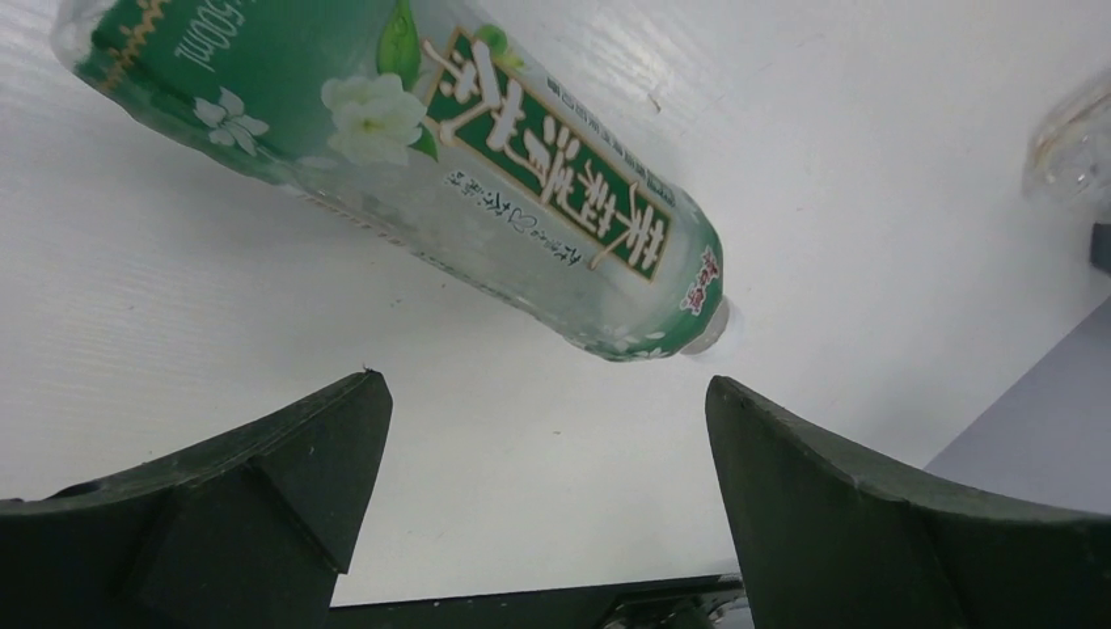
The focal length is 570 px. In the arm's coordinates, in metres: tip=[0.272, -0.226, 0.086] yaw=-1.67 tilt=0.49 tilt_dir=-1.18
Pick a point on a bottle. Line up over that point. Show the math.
Bottle: pixel (376, 104)
Going straight down, the gripper lands at: (458, 243)
Error right in the image: about -0.027 m
Error up in the image: about 0.072 m
Image right, in the arm's axes = (cos(yaw), sin(yaw)) = (cos(-1.67), sin(-1.67)) = (-0.099, -0.995)
Image up, in the arm's axes = (-sin(yaw), cos(yaw)) = (0.995, -0.099)
Move = error right * image right + error up * image up = -0.027 * (-0.099, -0.995) + 0.072 * (0.995, -0.099) = (0.074, 0.020) m
New position = tip + move = (0.272, -0.226) + (0.074, 0.020) = (0.346, -0.206) m
Distance to move = sqrt(0.074^2 + 0.020^2) = 0.077 m
Lined up before moving (within 0.02 m)? 0.077 >= 0.02, so no
